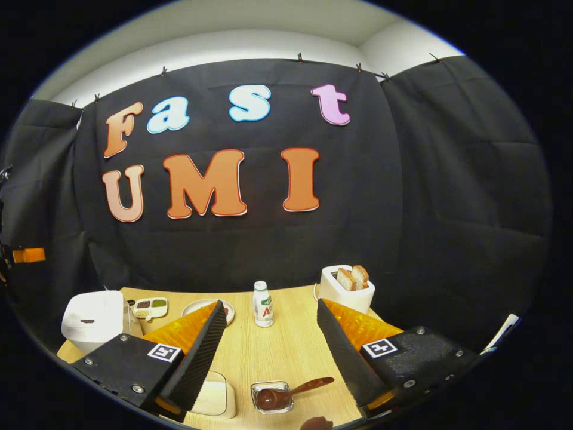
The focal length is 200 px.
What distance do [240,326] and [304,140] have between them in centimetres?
84.5

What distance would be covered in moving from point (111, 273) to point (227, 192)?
93.9 cm

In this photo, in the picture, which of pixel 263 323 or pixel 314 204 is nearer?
pixel 263 323

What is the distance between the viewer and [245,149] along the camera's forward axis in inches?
28.69

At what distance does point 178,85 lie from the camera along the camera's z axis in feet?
2.055

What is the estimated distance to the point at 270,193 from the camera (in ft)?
2.525

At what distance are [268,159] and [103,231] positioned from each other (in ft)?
3.260

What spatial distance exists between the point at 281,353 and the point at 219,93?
1.125 metres

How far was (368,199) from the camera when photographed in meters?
0.841

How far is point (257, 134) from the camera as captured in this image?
2.401 feet

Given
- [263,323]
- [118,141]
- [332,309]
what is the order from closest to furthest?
[332,309], [263,323], [118,141]

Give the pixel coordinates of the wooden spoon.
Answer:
(284, 398)

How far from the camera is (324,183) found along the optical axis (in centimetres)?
80.4

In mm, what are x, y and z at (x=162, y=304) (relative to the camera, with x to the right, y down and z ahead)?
(-490, 411, 577)

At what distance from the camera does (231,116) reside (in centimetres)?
70.2

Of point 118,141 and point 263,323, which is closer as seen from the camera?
point 263,323

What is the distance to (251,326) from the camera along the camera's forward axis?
51.1 cm

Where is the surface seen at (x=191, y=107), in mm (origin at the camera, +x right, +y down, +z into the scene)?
(-409, -559, 660)
